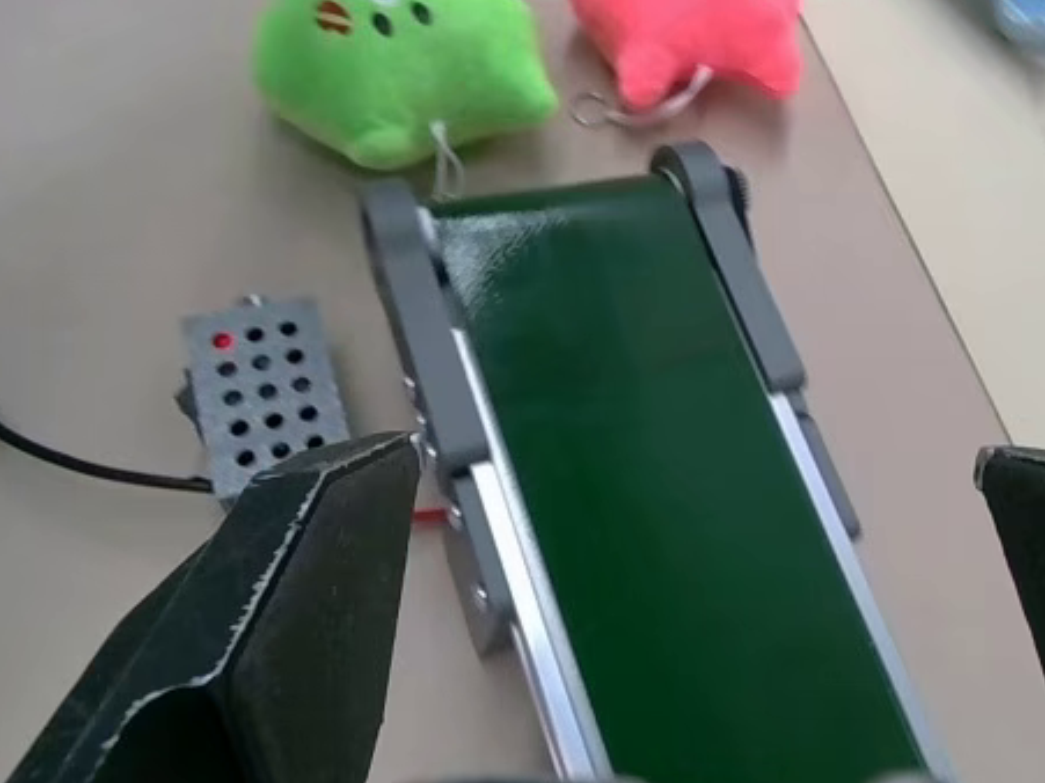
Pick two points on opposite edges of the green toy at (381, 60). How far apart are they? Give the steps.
True size: about 9.6 cm
Edge pixels: (266, 98), (528, 14)
Size in the image = sqrt((528 - 266)^2 + (98 - 14)^2) = 275 px
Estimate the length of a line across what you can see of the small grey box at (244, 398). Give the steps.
True size: about 4.0 cm
Edge pixels: (190, 414), (333, 374)
Size in the image = sqrt((333 - 190)^2 + (414 - 374)^2) = 148 px
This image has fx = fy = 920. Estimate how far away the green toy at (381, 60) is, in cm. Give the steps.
Depth = focal length * true size / size in the image = 920 * 9.6 / 275 = 32.1 cm
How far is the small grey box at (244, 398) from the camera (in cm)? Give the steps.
Depth = focal length * true size / size in the image = 920 * 4.0 / 148 = 24.9 cm
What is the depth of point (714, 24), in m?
0.355
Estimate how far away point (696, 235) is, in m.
0.282
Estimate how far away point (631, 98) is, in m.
0.356
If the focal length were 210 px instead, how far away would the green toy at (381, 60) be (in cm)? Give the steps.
Depth = focal length * true size / size in the image = 210 * 9.6 / 275 = 7.3 cm
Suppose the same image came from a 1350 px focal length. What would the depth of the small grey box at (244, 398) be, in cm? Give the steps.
Depth = focal length * true size / size in the image = 1350 * 4.0 / 148 = 36.5 cm
